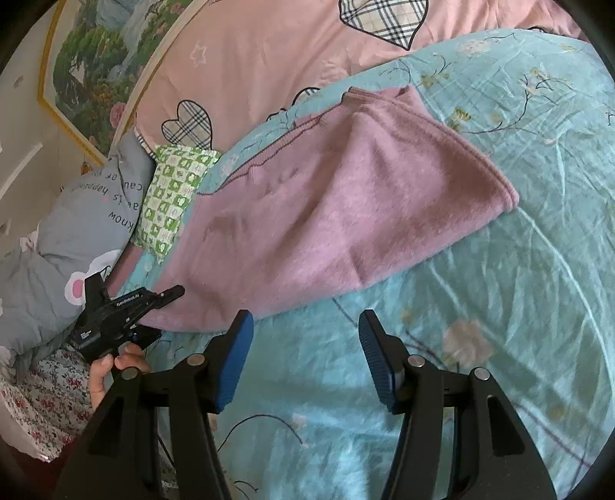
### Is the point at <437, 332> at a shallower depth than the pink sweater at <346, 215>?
yes

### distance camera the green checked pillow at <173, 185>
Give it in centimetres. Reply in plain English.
Measured from the camera, the green checked pillow at <173, 185> is 58.6 cm away.

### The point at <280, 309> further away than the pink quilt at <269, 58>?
no

